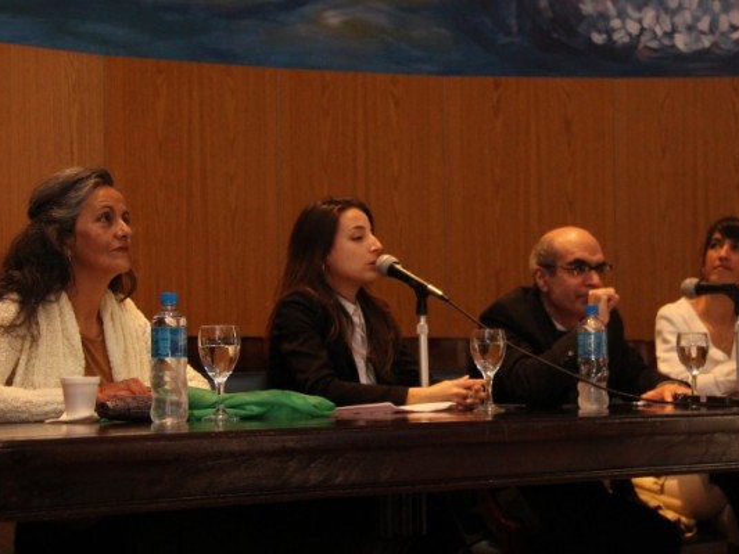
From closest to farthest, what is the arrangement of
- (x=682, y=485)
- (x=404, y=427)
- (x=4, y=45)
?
1. (x=404, y=427)
2. (x=682, y=485)
3. (x=4, y=45)

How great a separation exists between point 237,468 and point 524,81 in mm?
4042

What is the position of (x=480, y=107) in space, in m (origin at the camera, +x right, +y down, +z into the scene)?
(0.46, -0.71, 5.85)

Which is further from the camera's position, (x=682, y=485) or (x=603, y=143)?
(x=603, y=143)

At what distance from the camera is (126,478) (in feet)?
6.59

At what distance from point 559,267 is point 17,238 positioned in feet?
4.80

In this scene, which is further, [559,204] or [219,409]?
[559,204]

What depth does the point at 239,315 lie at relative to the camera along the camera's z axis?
5.52m

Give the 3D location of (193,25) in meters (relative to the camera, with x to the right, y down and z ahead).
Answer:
(-0.72, -1.02, 5.76)

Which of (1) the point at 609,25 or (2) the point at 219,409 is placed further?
(1) the point at 609,25

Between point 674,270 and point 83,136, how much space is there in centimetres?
247

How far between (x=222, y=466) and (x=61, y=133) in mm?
3404

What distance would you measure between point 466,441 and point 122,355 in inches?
51.0

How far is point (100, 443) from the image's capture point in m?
1.98

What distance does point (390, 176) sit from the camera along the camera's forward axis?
5.73 metres

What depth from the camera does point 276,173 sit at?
5590 millimetres

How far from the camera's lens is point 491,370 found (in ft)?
9.82

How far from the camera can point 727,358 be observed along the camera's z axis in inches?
176

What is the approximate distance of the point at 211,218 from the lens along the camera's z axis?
5483 millimetres

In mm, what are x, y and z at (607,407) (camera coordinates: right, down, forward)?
(502, 276, 2956)

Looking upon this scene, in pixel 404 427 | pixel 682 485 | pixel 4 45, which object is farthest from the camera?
pixel 4 45

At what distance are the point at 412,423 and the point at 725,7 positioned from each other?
14.1 feet

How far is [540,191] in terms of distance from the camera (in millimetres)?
5858
